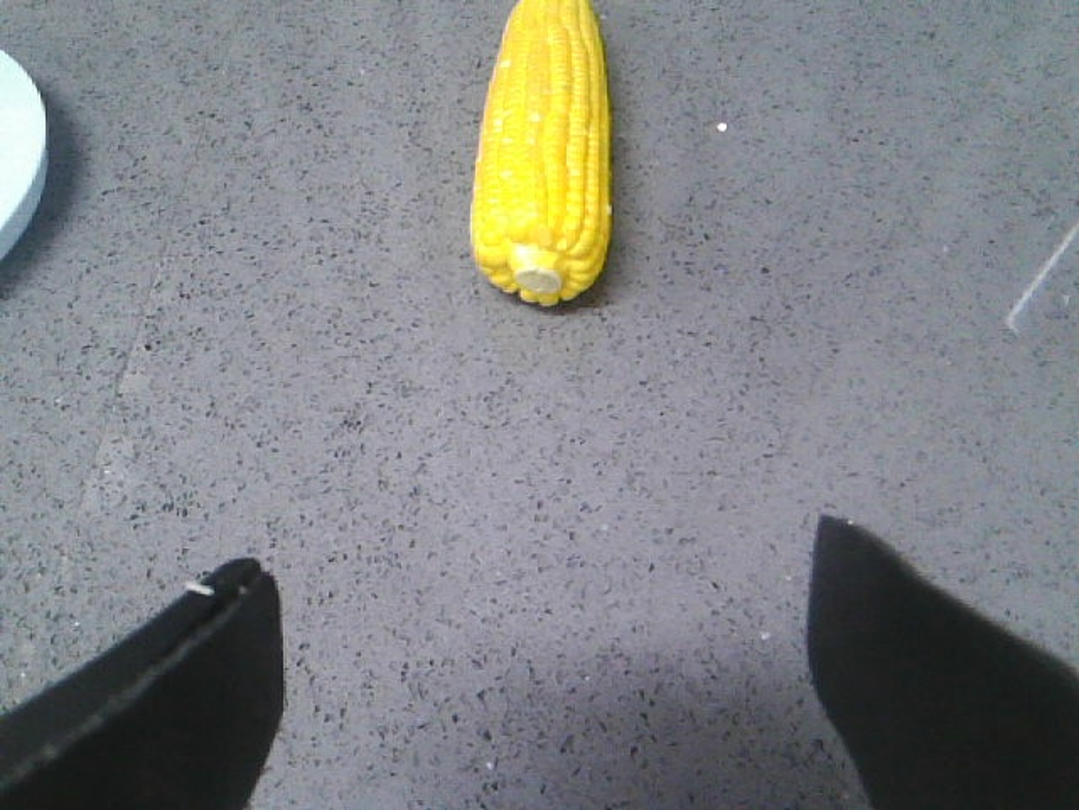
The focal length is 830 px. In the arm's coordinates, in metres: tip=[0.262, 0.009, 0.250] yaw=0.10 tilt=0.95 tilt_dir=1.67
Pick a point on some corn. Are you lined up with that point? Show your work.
Corn: pixel (542, 201)
Going straight down, the gripper lands at: (560, 781)
Error right in the image ≈ -0.001 m
Error up in the image ≈ 0.173 m
Image right, in the arm's axes = (cos(yaw), sin(yaw)) = (cos(0.10), sin(0.10)) = (0.995, 0.100)
Image up, in the arm's axes = (-sin(yaw), cos(yaw)) = (-0.100, 0.995)
Move = error right * image right + error up * image up = -0.001 * (0.995, 0.100) + 0.173 * (-0.100, 0.995) = (-0.018, 0.172) m
Goal = tip + move = (0.262, 0.009) + (-0.018, 0.172) = (0.244, 0.181) m
Distance to move = sqrt((-0.018)^2 + 0.172^2) = 0.173 m
Lined up (within 0.02 m)? 0.173 >= 0.02, so no
